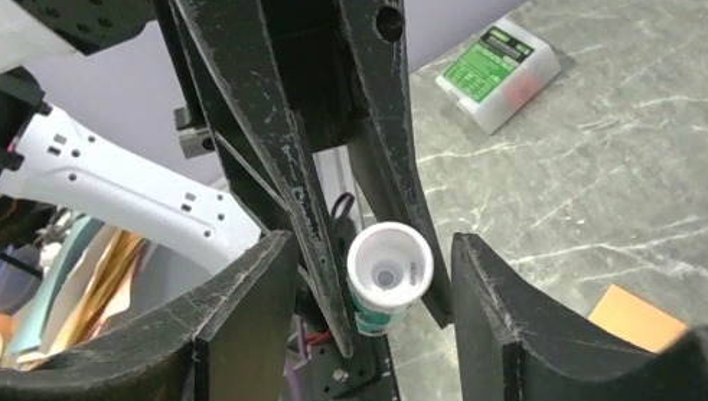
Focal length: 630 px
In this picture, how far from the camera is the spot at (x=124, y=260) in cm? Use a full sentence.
The z-distance from the camera to the spot at (x=124, y=260) is 85 cm.
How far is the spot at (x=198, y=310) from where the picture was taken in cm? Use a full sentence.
In this image, the depth of the spot at (x=198, y=310) is roughly 10 cm.
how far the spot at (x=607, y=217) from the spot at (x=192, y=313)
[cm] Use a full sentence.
Taking depth into account, the spot at (x=607, y=217) and the spot at (x=192, y=313) are 50 cm apart.
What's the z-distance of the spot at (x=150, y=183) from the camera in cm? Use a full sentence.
The z-distance from the camera to the spot at (x=150, y=183) is 51 cm.
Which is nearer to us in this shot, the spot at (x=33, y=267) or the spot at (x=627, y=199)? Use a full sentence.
Comparing the spot at (x=33, y=267) with the spot at (x=627, y=199), the nearer to the camera is the spot at (x=627, y=199).
